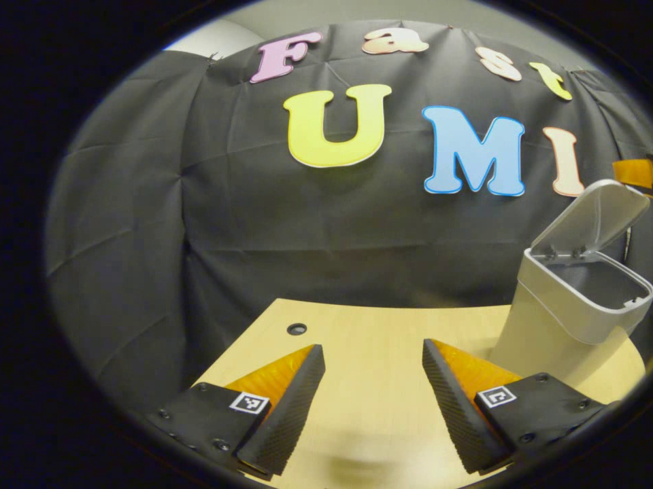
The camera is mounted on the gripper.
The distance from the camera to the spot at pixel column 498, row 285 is 54 centimetres.
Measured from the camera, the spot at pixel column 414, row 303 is 62 centimetres away.
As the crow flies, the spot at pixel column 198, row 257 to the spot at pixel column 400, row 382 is 89 centimetres.
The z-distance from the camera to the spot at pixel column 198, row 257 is 83 centimetres.
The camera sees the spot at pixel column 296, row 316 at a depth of 61 centimetres.
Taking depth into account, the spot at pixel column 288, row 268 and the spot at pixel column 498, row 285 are 72 centimetres apart.
